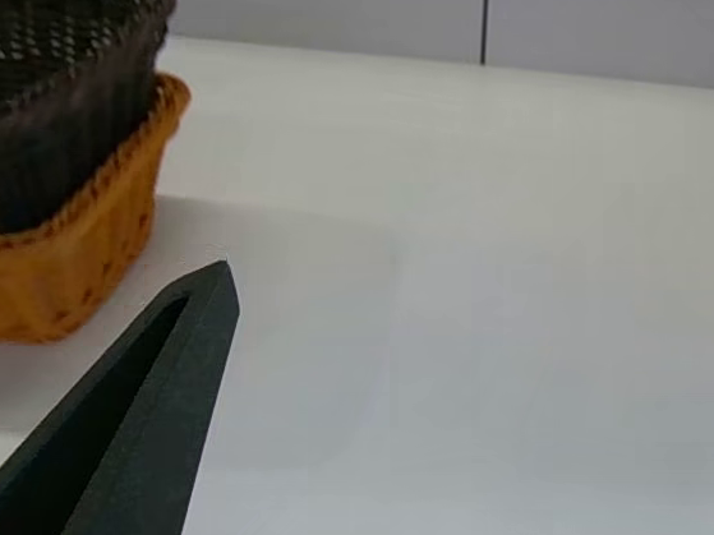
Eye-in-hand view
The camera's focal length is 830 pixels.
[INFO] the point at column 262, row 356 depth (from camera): 42.3 cm.
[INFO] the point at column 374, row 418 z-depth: 38.3 cm.
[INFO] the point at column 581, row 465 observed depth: 35.2 cm.
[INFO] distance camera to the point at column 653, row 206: 51.8 cm.
